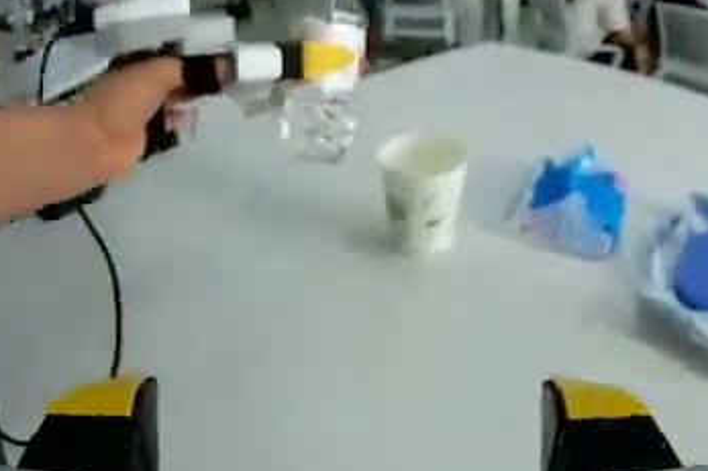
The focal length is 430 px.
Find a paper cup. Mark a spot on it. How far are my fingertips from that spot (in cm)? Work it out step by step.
Where the fingertips would meet: at (381, 371), depth ≈ 12.8 cm
Paper cup: at (439, 188), depth ≈ 30.8 cm
Forward = object depth - fingertip depth = 30.8 - 12.8 = 18.0 cm
Right of the fingertips ≈ 5.6 cm
Down from the fingertips ≈ -6.0 cm
Straight-line distance = sqrt(forward^2 + right^2 + down^2) = sqrt(18.0^2 + 5.6^2 + (-6.0)^2) = 19.8 cm
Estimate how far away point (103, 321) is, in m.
0.295
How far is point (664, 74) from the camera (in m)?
1.776
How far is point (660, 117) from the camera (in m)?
0.586
